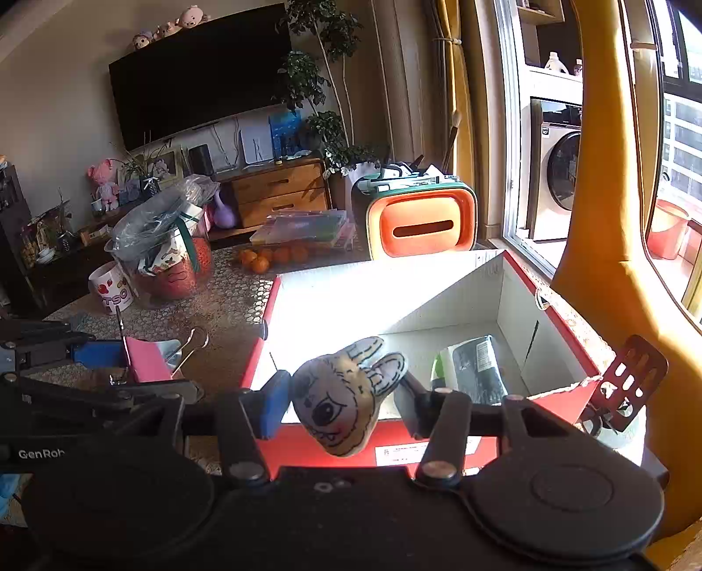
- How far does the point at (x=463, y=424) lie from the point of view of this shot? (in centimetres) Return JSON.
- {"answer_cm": 7.4}
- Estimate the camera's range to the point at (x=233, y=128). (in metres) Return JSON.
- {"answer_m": 1.789}
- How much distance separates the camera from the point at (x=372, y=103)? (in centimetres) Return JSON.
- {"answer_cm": 162.6}
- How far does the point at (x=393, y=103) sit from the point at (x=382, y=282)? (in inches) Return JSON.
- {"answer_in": 60.4}
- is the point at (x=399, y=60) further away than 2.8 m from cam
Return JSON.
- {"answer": false}
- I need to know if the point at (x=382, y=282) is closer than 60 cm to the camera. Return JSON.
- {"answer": true}
